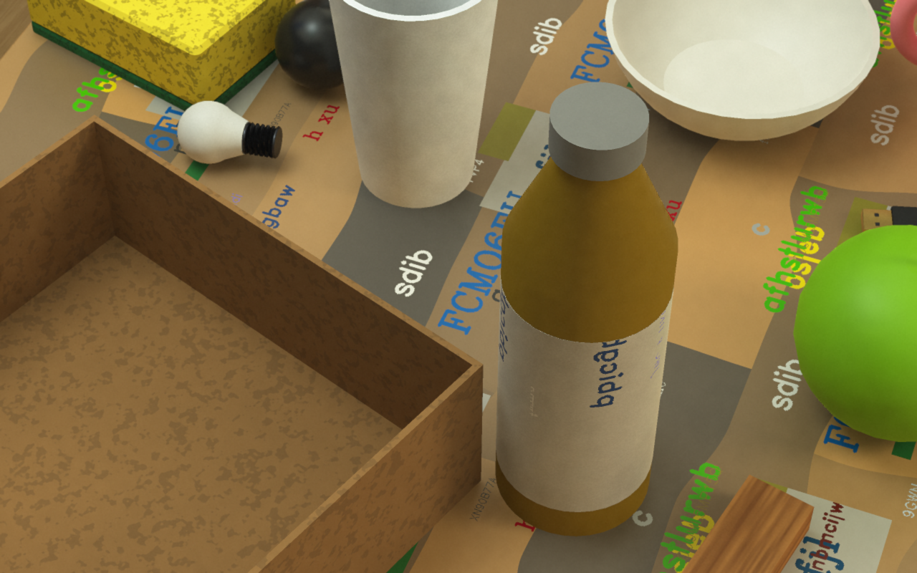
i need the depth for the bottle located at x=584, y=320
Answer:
approximately 628 mm
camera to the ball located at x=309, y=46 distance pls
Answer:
approximately 844 mm
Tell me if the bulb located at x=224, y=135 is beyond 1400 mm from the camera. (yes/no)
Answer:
no
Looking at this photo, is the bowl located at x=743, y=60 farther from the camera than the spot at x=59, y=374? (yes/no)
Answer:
yes
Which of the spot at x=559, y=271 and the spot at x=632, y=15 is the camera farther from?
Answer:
the spot at x=632, y=15
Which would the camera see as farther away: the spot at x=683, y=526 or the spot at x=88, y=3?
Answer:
the spot at x=88, y=3
